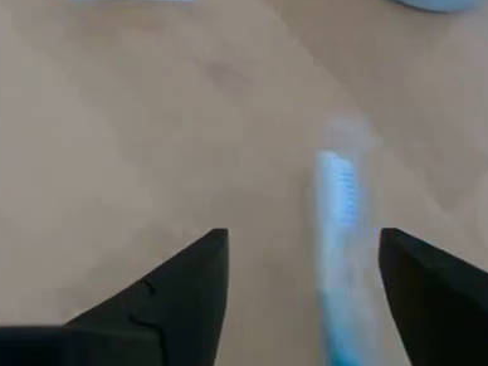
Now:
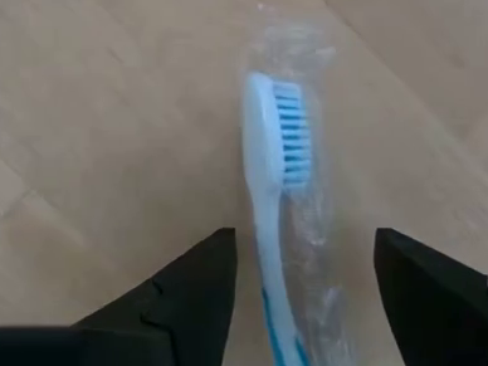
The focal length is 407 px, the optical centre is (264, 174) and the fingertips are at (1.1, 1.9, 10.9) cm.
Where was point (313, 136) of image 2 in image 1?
[360, 195]
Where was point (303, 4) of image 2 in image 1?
[354, 114]
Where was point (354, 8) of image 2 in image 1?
[385, 120]
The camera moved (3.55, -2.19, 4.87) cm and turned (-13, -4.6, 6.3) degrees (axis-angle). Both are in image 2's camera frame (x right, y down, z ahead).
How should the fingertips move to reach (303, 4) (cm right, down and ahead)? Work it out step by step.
In image 1: (354, 114)
Lens distortion: small
Corrected for the turn = (354, 114) rotated by (13, 4.6, -6.3) degrees = (383, 0)
Parallax in x = 383 - 303 = 80 px
Pixels from centre = 383 - 264 = 119 px
Depth = (focal length * move right - pixels from centre * move ahead) / parallax = (407 * 3.55 - 119 * 4.87) / 80 = (1444.85 - 579.53) / 80 = 865.32 / 80 = 10.8 cm
Right of the camera = (x - centre x) * depth / focal length = (303 - 264) * 10.8 / 407 = 1.0 cm
Down from the camera = (y - centre y) * depth / focal length = (4 - 174) * 10.8 / 407 = -4.5 cm
From the fingertips = (right, down, depth) - fingertips = (1.0, -4.5, 10.8) - (1.1, 1.9, 10.9) = (-0.1, -6.4, -0.1) cm
Between the fingers? no
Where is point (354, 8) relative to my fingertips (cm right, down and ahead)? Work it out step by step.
In image 1: (385, 120)
Lens distortion: small
Corrected for the turn = (385, 120) rotated by (13, 4.6, -6.3) degrees = (418, 2)
Parallax in x = 418 - 354 = 64 px
Pixels from centre = 418 - 264 = 154 px
Depth = (focal length * move right - pixels from centre * move ahead) / parallax = (407 * 3.55 - 154 * 4.87) / 64 = (1444.85 - 749.98) / 64 = 694.87 / 64 = 10.9 cm
Right of the camera = (x - centre x) * depth / focal length = (354 - 264) * 10.9 / 407 = 2.4 cm
Down from the camera = (y - centre y) * depth / focal length = (8 - 174) * 10.9 / 407 = -4.4 cm
From the fingertips = (right, down, depth) - fingertips = (2.4, -4.4, 10.9) - (1.1, 1.9, 10.9) = (1.3, -6.3, 0.0) cm
Between the fingers? no
